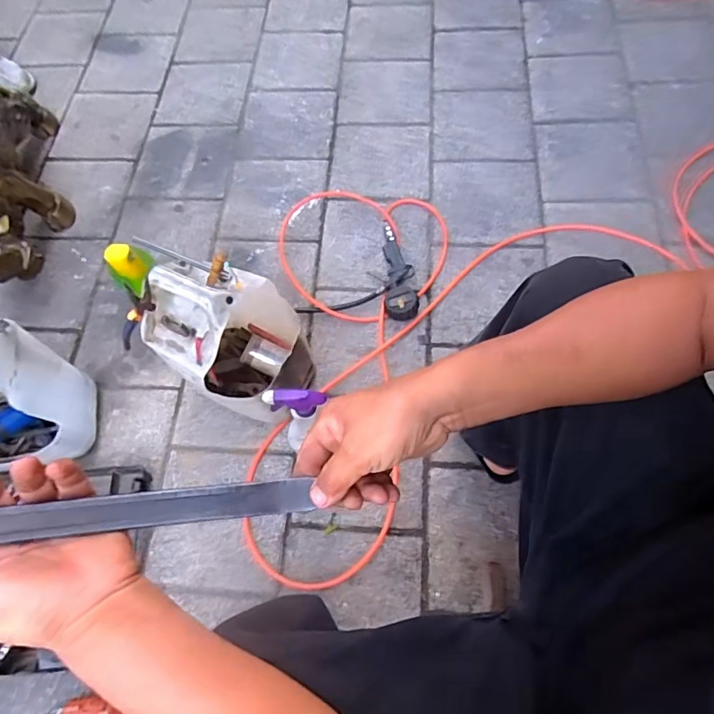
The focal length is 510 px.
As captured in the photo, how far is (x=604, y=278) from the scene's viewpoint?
1.659 feet

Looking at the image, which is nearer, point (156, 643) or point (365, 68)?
point (156, 643)

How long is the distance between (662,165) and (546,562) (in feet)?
3.514

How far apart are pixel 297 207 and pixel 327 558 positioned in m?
0.766

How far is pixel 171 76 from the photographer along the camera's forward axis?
54.42 inches

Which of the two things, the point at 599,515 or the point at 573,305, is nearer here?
the point at 573,305

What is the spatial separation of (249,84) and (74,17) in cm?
60.8

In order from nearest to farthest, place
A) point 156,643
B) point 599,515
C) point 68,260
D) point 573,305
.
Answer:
1. point 156,643
2. point 573,305
3. point 599,515
4. point 68,260

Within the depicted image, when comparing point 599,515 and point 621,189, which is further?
point 621,189

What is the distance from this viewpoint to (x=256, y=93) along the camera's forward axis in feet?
4.373

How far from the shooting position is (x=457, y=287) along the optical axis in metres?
1.107

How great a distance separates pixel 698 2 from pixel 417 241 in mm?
948

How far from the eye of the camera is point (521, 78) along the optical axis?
1.346 metres

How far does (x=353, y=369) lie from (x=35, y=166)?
1008 millimetres

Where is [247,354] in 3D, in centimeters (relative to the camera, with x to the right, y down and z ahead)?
(-21.2, -0.2, 97.5)

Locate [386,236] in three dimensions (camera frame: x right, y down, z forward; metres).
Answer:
(0.062, -0.266, 1.141)

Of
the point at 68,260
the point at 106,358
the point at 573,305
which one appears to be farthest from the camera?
the point at 68,260

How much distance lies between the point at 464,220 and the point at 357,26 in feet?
2.320

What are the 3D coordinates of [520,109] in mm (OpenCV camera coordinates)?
(404, -614, 1290)

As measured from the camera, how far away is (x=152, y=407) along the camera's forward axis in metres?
1.016

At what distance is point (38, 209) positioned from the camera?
1.130 meters

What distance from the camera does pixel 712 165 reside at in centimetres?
116.8

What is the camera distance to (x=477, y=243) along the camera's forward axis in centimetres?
114.2
